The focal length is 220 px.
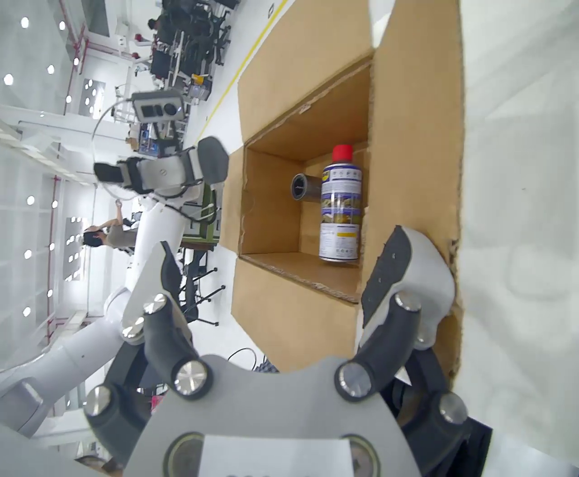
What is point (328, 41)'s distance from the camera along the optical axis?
0.215 m

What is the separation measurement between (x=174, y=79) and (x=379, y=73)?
449.7 centimetres

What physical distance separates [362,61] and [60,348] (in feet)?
2.386

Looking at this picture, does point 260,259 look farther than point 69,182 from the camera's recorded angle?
No

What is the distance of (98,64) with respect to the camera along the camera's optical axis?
5152mm

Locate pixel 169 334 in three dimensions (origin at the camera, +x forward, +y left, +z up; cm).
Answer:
(6.9, 3.7, -3.5)

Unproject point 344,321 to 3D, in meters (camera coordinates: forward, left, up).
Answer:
(0.205, -0.059, -0.091)

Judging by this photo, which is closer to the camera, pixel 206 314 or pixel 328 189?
pixel 328 189

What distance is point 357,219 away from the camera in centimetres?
35.0

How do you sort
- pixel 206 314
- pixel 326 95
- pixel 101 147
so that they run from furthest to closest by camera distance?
pixel 101 147, pixel 206 314, pixel 326 95

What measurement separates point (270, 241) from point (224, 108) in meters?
3.229

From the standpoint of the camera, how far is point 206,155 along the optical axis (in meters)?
0.277

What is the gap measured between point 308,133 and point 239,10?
13.527 ft

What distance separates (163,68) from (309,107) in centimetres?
444.7

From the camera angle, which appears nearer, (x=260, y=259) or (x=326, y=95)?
(x=326, y=95)

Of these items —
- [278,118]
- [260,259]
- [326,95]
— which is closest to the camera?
[326,95]

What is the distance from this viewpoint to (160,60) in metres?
3.311

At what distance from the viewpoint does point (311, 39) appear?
23.3 centimetres

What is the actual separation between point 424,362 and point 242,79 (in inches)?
19.17

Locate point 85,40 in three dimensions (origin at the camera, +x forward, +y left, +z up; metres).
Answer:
(5.014, 5.174, 4.896)

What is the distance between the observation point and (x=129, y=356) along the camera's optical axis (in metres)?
0.071

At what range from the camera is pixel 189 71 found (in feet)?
11.771

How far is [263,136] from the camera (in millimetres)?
380
